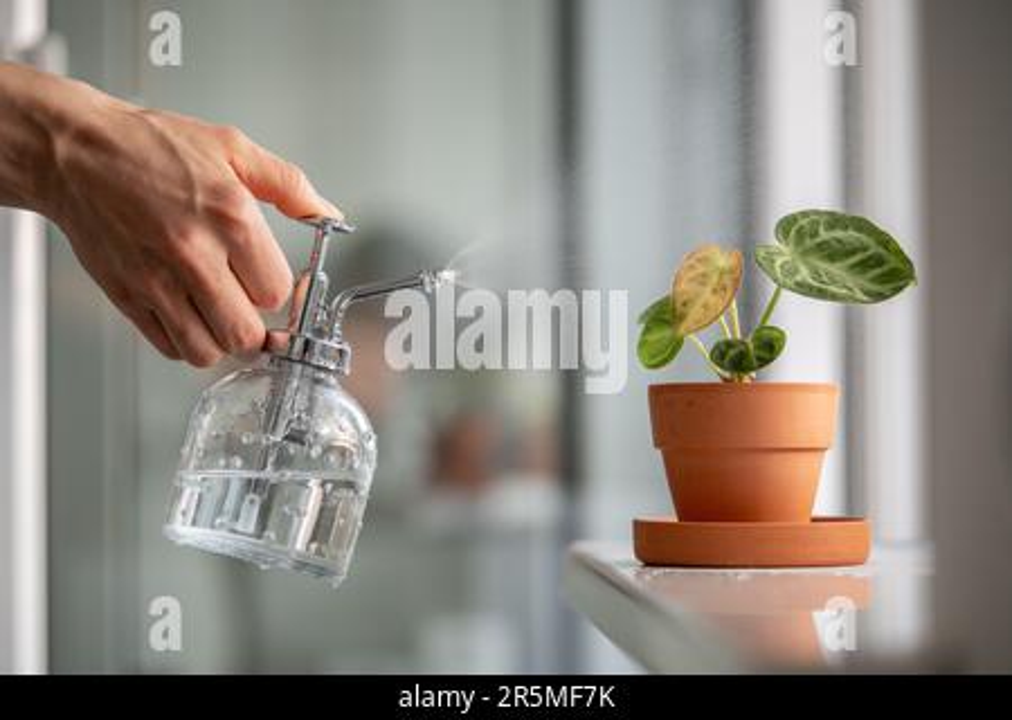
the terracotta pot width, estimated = 7.8 centimeters.
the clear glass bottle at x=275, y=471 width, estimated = 8.6 centimeters.
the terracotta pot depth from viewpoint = 98.2 centimeters.
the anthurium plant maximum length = 12.6 centimeters.
